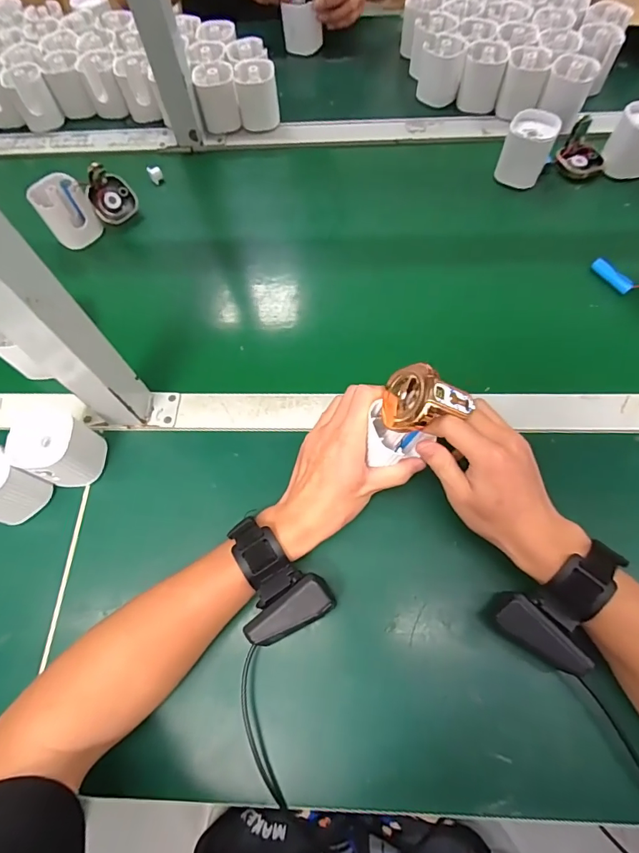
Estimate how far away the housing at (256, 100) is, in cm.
61.2
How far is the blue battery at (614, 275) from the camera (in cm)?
48.7
